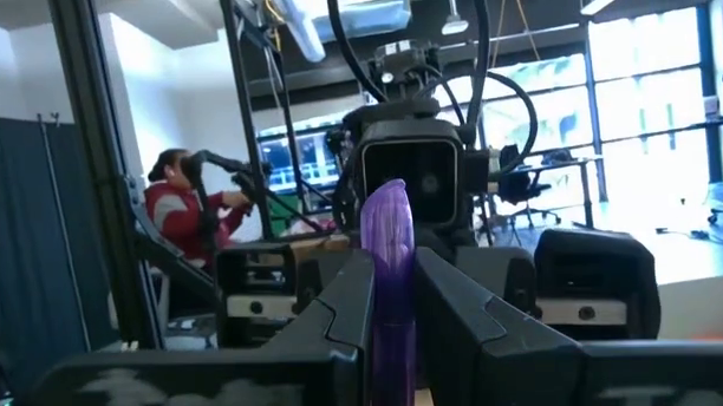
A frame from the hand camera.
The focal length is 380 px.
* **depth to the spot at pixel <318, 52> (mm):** 3944
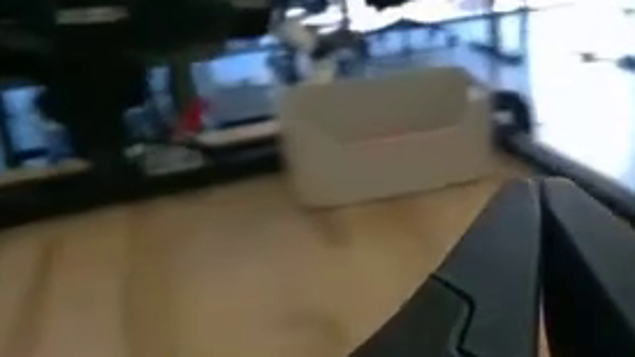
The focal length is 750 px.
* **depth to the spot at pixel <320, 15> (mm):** 4148
